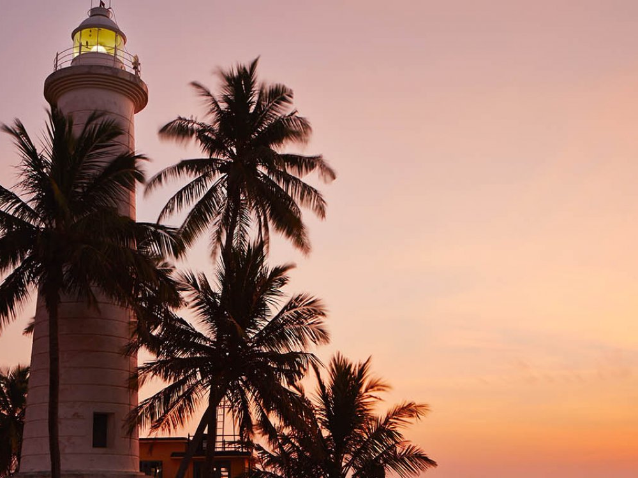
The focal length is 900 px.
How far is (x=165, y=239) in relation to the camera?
80.0 ft

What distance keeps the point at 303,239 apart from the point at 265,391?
6258 millimetres

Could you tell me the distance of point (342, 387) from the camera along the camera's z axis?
88.7ft

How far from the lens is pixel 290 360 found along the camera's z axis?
24774mm

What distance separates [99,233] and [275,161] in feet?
23.1

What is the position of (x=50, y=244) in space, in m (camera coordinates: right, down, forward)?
(-6.77, 0.14, 22.21)

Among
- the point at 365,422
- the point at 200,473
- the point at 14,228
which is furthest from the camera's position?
the point at 200,473

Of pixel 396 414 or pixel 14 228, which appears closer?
pixel 14 228

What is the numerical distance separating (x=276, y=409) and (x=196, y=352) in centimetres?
278

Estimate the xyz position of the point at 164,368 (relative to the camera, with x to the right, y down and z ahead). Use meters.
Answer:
(-4.30, 3.62, 24.76)

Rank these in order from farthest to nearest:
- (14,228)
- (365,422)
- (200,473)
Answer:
(200,473) > (365,422) > (14,228)

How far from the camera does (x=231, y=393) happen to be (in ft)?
81.6

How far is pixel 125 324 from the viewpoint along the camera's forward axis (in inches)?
1025

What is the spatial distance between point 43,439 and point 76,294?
161 inches

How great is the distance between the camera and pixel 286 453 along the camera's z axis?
25.6 metres

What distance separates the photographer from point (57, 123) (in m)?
23.7

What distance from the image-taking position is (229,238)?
27.9m

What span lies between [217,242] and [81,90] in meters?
6.34

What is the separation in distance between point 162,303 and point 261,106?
8.23 meters

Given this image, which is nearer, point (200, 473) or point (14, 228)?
point (14, 228)

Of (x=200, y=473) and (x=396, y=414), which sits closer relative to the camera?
(x=396, y=414)

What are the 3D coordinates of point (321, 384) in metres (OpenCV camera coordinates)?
(0.08, 4.41, 27.14)

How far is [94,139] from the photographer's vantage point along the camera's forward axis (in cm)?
2393
